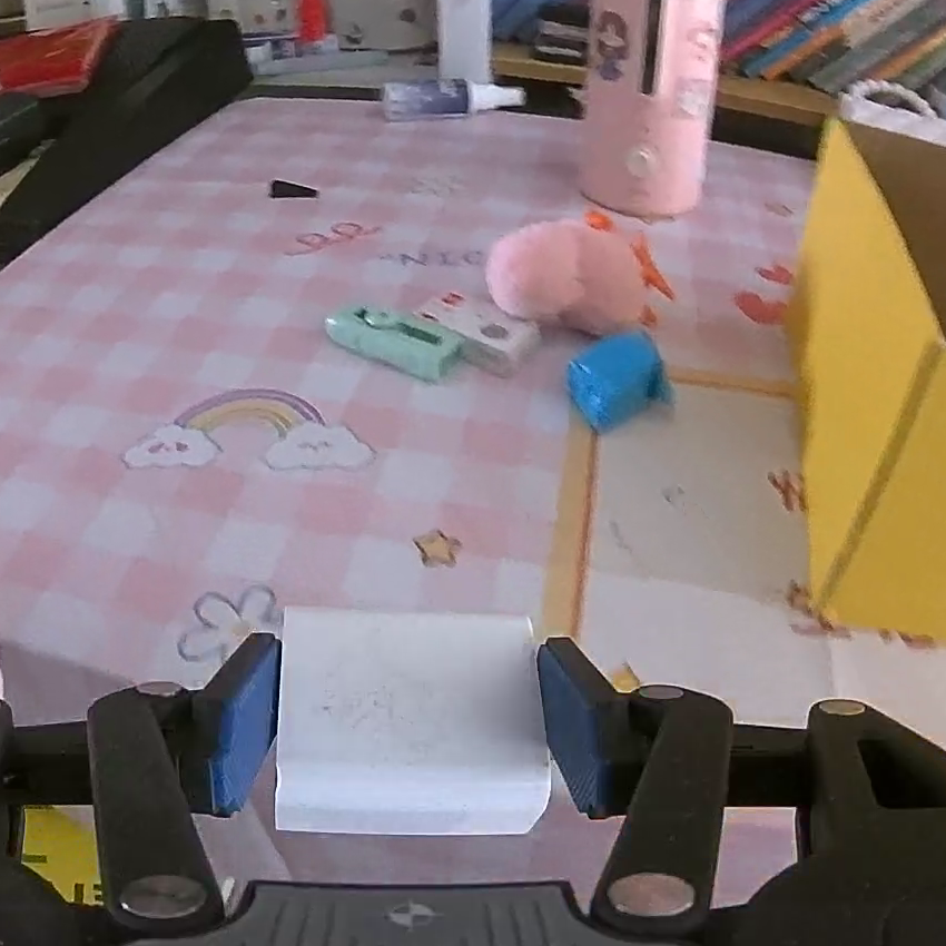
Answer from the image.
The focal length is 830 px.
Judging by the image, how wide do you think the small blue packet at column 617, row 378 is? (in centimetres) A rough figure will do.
4 centimetres.

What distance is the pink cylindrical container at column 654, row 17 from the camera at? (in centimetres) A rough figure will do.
43 centimetres.

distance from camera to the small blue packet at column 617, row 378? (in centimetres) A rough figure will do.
34 centimetres.

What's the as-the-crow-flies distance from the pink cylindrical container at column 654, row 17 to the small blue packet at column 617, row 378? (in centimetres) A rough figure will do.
25 centimetres.

